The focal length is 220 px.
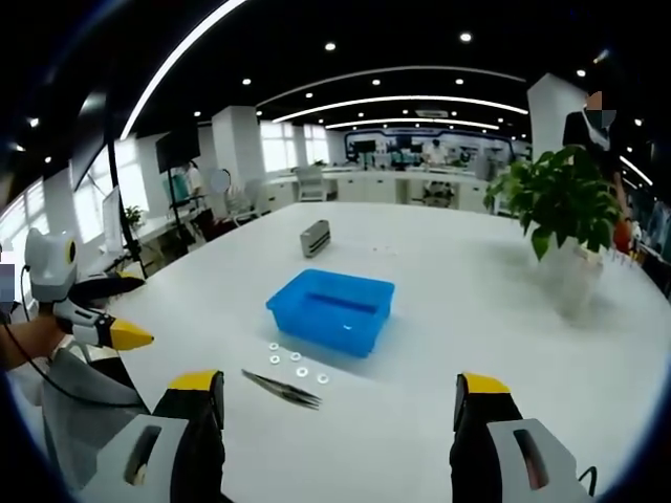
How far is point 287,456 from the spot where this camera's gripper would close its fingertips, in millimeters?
147

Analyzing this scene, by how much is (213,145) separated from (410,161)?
4624 mm

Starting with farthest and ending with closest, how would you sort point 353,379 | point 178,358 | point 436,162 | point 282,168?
1. point 282,168
2. point 436,162
3. point 178,358
4. point 353,379

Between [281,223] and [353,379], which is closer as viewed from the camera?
[353,379]

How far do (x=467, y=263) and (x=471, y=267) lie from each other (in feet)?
0.07

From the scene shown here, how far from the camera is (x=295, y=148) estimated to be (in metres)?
5.63

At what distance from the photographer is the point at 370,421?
19.8 cm

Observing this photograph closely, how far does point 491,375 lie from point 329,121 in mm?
7029

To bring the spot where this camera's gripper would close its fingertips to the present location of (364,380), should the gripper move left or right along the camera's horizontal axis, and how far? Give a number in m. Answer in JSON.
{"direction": "right", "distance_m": 0.028}

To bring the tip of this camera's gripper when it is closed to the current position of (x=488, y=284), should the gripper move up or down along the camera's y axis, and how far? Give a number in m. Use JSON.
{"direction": "up", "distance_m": 0.030}

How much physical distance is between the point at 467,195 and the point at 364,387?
2638 mm

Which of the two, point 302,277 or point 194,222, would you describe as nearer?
point 302,277

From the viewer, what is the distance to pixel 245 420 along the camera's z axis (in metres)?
0.20

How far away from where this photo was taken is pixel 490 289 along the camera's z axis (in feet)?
1.24

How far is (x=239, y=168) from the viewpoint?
11.936ft

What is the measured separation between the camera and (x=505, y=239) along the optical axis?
1.948 ft

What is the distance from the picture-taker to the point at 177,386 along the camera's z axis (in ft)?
0.24

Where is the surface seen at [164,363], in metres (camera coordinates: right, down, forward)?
(-0.298, 0.160, 0.267)

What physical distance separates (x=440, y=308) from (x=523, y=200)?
34.0 centimetres

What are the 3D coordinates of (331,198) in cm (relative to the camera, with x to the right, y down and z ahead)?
(-9.2, -103.6, 313.0)

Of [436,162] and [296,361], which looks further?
[436,162]

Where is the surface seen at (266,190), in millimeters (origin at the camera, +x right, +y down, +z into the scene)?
(-1197, -1333, 3429)

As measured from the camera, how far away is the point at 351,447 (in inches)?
6.77

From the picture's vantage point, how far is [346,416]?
0.21 m

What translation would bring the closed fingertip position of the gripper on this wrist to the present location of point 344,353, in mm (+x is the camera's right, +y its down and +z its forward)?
(5, 55, 168)

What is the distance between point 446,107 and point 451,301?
562.2 centimetres

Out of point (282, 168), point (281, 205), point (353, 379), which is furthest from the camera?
point (282, 168)
